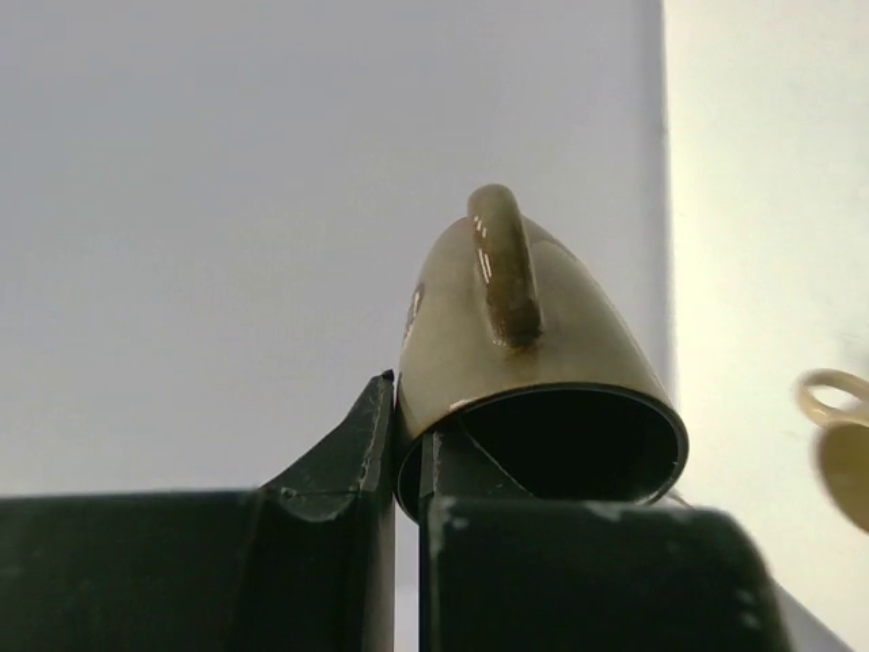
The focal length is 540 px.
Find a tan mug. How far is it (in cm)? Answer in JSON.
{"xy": [843, 442], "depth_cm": 37.2}
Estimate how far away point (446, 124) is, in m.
0.57
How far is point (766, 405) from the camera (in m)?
0.54
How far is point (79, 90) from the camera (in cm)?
48.5
